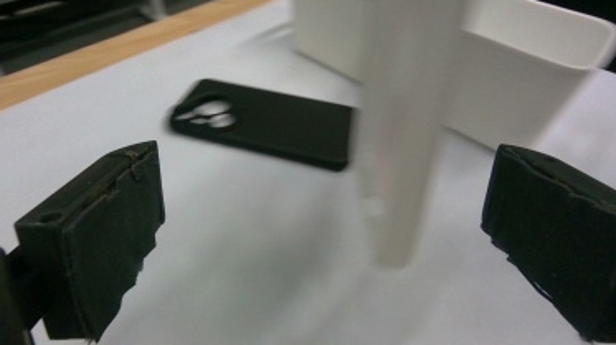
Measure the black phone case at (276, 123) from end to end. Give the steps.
Real span ≈ 15.4 cm
Opposite edges: (182, 102), (348, 140)
Span in pixels = √((348 − 182)² + (140 − 102)²) = 170 px
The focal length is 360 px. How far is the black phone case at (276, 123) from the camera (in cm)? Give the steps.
Depth = focal length × real span ÷ span in pixels = 360 × 15.4 ÷ 170 = 32.6 cm
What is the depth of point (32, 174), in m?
0.278
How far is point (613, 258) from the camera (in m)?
0.061
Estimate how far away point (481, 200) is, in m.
0.274
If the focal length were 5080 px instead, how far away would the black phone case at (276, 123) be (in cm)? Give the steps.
Depth = focal length × real span ÷ span in pixels = 5080 × 15.4 ÷ 170 = 460.2 cm
